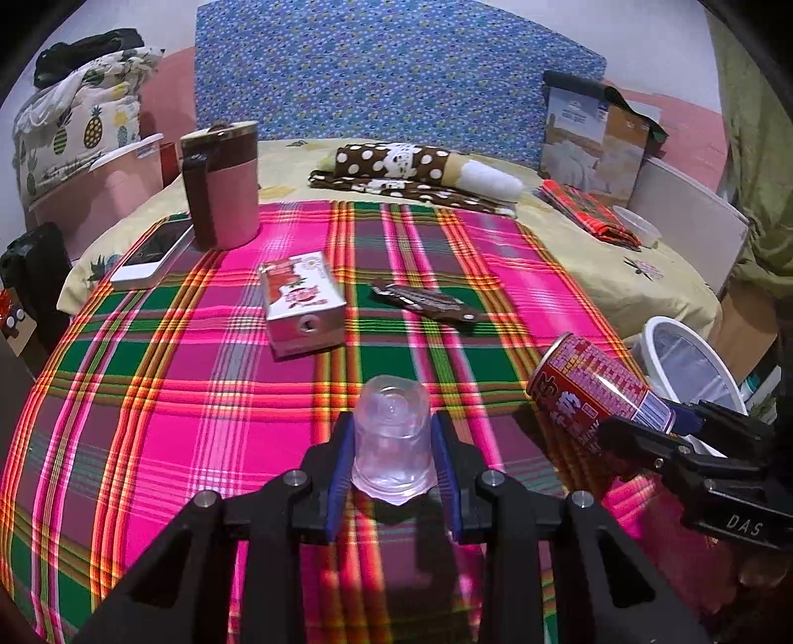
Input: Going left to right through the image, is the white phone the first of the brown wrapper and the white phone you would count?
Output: yes
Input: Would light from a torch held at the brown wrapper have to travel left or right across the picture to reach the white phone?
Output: left
